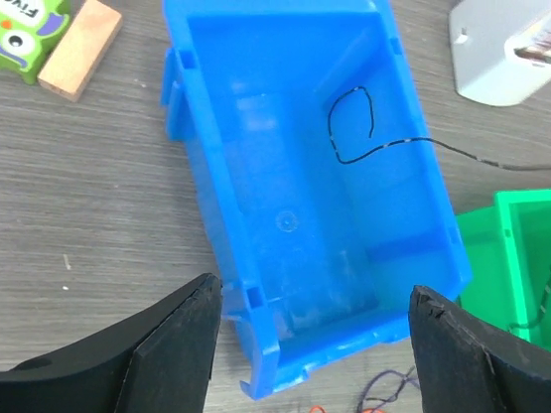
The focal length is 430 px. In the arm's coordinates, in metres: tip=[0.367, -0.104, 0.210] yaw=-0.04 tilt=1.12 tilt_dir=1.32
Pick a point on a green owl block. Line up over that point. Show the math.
Green owl block: pixel (11, 30)
Where the gripper would land: (251, 304)
Error right in the image ≈ -0.148 m
Error up in the image ≈ 0.181 m
Image right, in the arm's axes = (cos(yaw), sin(yaw)) = (cos(-0.04), sin(-0.04)) = (0.999, -0.040)
Image up, in the arm's axes = (-sin(yaw), cos(yaw)) = (0.040, 0.999)
Move = error right * image right + error up * image up = -0.148 * (0.999, -0.040) + 0.181 * (0.040, 0.999) = (-0.141, 0.187) m
New position = tip + move = (0.367, -0.104) + (-0.141, 0.187) = (0.226, 0.083) m
Distance to move = sqrt((-0.141)^2 + 0.187^2) = 0.234 m
Lined up before moving (within 0.02 m)? 0.234 >= 0.02, so no
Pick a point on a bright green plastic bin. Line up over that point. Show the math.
Bright green plastic bin: pixel (505, 285)
Where the gripper would land: (251, 304)
Error right in the image ≈ 0.223 m
Error up in the image ≈ 0.023 m
Image right, in the arm's axes = (cos(yaw), sin(yaw)) = (cos(-0.04), sin(-0.04)) = (0.999, -0.040)
Image up, in the arm's axes = (-sin(yaw), cos(yaw)) = (0.040, 0.999)
Move = error right * image right + error up * image up = 0.223 * (0.999, -0.040) + 0.023 * (0.040, 0.999) = (0.224, 0.014) m
New position = tip + move = (0.367, -0.104) + (0.224, 0.014) = (0.591, -0.090) m
Distance to move = sqrt(0.224^2 + 0.014^2) = 0.224 m
Lined up before moving (within 0.02 m)? 0.224 >= 0.02, so no
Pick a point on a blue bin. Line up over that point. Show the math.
Blue bin: pixel (333, 232)
Where the gripper would land: (251, 304)
Error right in the image ≈ 0.096 m
Error up in the image ≈ 0.069 m
Image right, in the arm's axes = (cos(yaw), sin(yaw)) = (cos(-0.04), sin(-0.04)) = (0.999, -0.040)
Image up, in the arm's axes = (-sin(yaw), cos(yaw)) = (0.040, 0.999)
Move = error right * image right + error up * image up = 0.096 * (0.999, -0.040) + 0.069 * (0.040, 0.999) = (0.099, 0.065) m
New position = tip + move = (0.367, -0.104) + (0.099, 0.065) = (0.466, -0.039) m
Distance to move = sqrt(0.099^2 + 0.065^2) = 0.118 m
Lined up before moving (within 0.02 m)? 0.118 >= 0.02, so no
